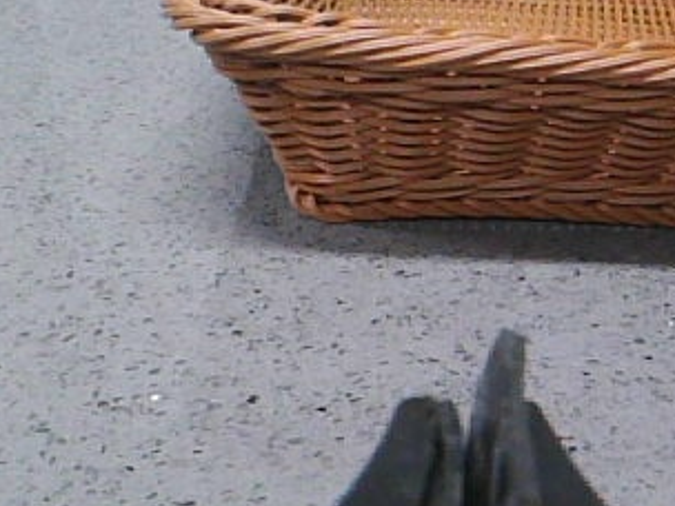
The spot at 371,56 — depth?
0.265 m
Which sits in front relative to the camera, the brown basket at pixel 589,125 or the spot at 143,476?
the spot at 143,476
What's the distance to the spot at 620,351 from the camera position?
0.264 m
